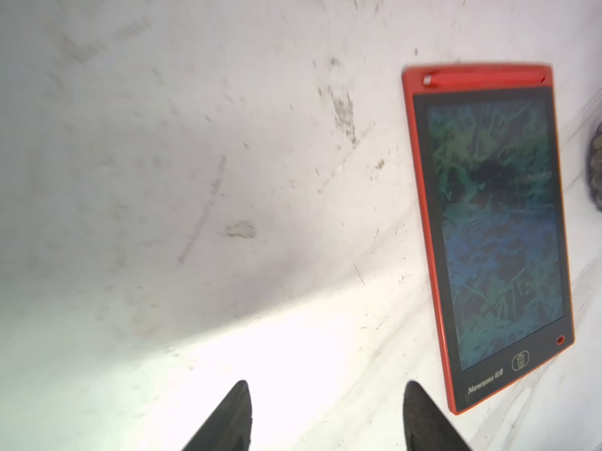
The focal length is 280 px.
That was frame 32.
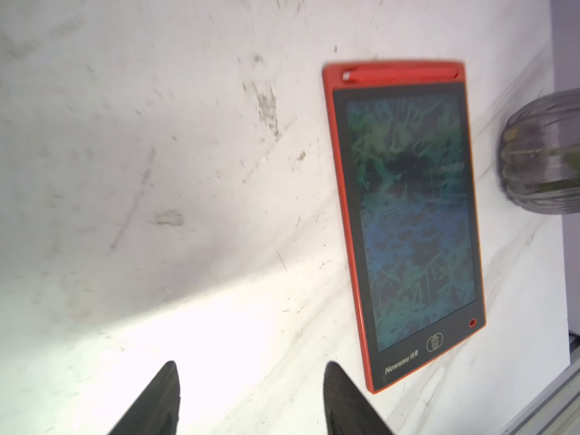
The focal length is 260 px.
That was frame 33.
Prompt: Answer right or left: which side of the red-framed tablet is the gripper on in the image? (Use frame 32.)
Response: left

